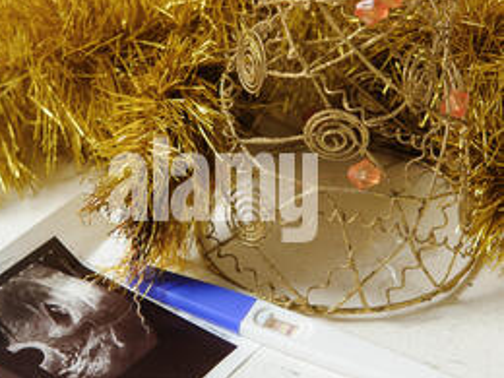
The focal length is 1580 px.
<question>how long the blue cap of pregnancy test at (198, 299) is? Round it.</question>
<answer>About 5 cm, I think.</answer>
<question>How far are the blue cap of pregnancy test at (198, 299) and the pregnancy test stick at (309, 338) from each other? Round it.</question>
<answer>About 5 cm apart.</answer>
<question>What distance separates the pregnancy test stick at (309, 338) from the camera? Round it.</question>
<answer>It's about 62 cm away.</answer>
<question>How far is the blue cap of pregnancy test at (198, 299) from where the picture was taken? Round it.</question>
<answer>Depth: 65 cm.</answer>
